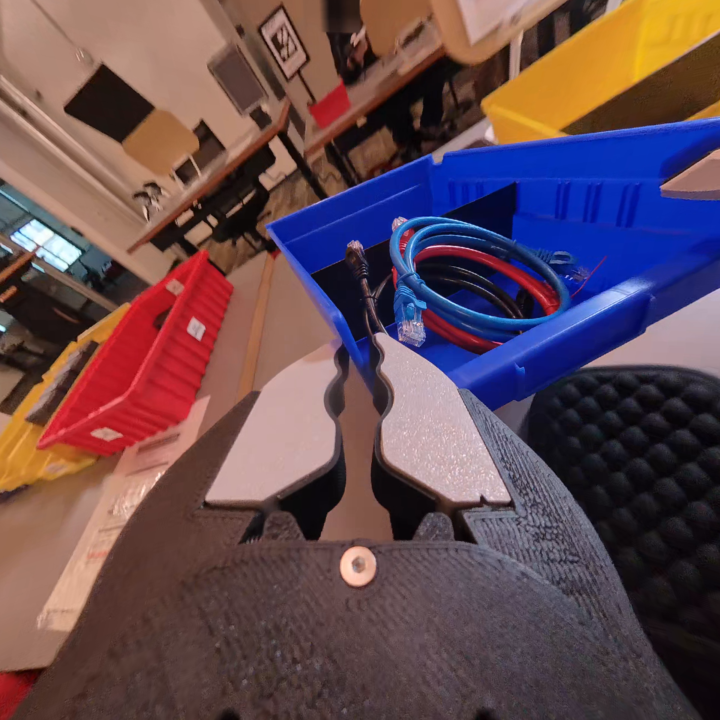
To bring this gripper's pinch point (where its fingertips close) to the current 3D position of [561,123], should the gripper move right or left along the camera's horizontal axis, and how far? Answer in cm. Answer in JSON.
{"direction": "right", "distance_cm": 29.9}

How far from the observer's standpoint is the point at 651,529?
179 millimetres

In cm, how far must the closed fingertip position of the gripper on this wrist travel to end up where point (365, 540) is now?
21.9

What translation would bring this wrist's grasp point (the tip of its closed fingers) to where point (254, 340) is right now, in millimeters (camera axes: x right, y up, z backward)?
(-198, 28, -424)

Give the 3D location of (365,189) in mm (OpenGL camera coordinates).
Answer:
(6, 193, -343)

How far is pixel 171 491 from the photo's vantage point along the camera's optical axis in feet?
0.214

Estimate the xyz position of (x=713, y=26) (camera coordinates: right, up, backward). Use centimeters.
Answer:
(37.8, 35.8, -32.3)

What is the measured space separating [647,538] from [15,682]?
71.4 centimetres

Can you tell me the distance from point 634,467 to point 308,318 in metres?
0.462

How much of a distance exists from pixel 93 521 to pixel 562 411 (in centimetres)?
66.9

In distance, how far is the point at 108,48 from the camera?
3.216 meters

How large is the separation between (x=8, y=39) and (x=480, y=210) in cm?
565.1

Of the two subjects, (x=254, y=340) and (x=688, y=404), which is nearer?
(x=688, y=404)

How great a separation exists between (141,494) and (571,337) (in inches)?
22.45

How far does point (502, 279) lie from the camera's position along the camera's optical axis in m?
0.262

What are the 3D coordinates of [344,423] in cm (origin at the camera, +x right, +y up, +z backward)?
(-1.8, -7.6, -36.6)

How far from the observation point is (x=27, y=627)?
0.415 meters

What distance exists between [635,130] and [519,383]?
0.166 m

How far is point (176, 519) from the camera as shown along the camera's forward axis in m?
0.060

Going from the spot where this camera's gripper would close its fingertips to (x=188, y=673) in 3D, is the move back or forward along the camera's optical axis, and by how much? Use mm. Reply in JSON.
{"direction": "back", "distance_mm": 105}

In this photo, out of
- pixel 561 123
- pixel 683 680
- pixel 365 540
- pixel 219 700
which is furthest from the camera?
pixel 561 123

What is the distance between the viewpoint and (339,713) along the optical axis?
0.120 feet

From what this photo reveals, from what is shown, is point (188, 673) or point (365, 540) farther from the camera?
point (365, 540)

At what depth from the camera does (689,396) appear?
7.97 inches

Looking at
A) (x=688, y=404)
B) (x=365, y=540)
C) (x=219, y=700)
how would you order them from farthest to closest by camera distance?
(x=365, y=540)
(x=688, y=404)
(x=219, y=700)

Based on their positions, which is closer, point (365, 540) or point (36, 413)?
point (365, 540)

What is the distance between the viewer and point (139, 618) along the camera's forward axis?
0.044 metres
